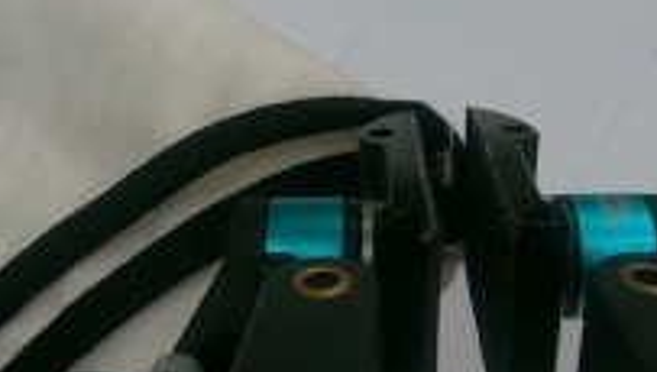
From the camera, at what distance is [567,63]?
19.3 cm

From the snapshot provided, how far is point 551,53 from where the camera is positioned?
195 millimetres

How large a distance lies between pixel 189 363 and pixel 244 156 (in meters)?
0.106

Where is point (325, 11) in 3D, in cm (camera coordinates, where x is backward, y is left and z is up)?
(-20.2, 0.1, 5.0)

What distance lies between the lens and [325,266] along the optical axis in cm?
7.6

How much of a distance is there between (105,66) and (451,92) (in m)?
0.091

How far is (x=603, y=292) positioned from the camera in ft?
0.230

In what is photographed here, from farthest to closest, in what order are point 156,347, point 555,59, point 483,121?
point 555,59 → point 156,347 → point 483,121

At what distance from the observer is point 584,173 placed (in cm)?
17.5

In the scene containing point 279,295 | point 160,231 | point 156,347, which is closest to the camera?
point 279,295

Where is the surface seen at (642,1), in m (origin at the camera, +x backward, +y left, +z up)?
(-0.205, -0.094, 0.055)

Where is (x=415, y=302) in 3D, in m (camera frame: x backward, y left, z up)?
(-0.085, -0.011, -0.014)

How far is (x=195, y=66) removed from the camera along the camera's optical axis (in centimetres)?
18.2

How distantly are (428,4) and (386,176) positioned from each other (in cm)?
11.8

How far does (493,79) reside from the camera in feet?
0.624

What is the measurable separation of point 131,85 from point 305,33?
50 millimetres

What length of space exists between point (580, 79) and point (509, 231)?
0.123m

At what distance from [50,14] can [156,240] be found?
0.251 ft

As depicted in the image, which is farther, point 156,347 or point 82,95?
point 82,95

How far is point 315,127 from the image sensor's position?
17.0 centimetres

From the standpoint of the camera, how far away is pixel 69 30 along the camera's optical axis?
192 millimetres

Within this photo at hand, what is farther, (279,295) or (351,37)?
(351,37)

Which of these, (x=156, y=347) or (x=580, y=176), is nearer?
(x=156, y=347)
